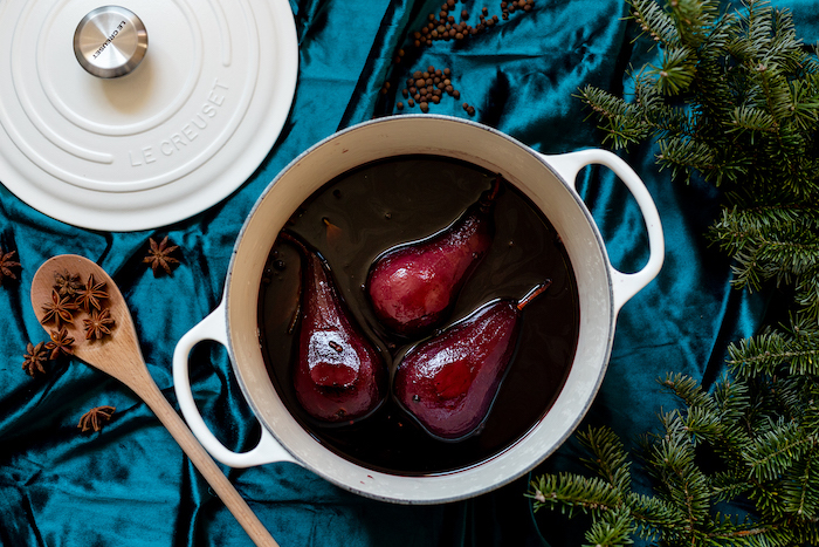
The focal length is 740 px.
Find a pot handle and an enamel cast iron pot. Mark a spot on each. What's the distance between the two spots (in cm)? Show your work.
Pot handle: pixel (192, 411), depth ≈ 41.3 cm
Enamel cast iron pot: pixel (440, 143), depth ≈ 45.3 cm
Difference across the image ≈ 21.0 cm
Depth difference = 45.3 − 41.3 = 4.0 cm
Straight-line distance = √(difference across the image² + depth difference²) = √(21.0² + 4.0²) = 21.4 cm
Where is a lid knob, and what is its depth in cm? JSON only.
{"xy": [110, 41], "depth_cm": 47.9}
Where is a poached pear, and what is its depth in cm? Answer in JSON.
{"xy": [331, 349], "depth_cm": 44.8}
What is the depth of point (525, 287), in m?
0.463
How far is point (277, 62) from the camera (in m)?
0.500
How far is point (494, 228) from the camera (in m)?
0.463
